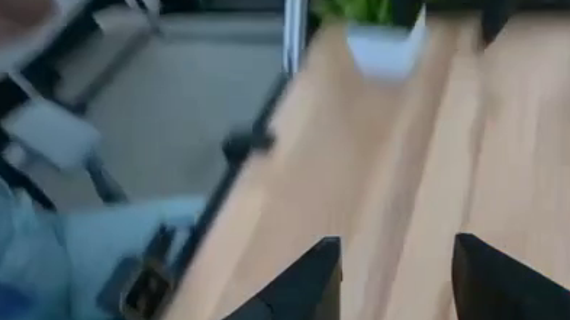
fingers to the white pot seen at (385, 48) forward along the gripper's axis	15.7 inches
up-down alignment to the white pot seen at (385, 48), tool frame	up: 0.2 inches
